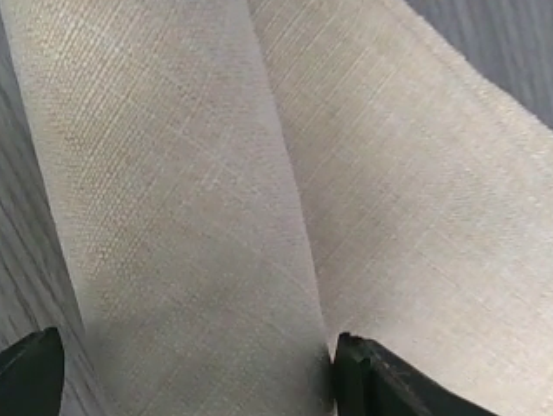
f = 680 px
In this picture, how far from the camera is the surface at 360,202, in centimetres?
The camera is 17.7 cm from the surface at 360,202.
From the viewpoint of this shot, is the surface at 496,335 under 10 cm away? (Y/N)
N
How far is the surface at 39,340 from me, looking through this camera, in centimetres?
About 13.2 cm from the camera.
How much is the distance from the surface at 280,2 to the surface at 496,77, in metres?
Straight line: 0.059 m.
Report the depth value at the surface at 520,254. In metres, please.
I'd estimate 0.193 m.
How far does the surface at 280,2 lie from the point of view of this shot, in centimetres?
Depth: 16.2 cm.
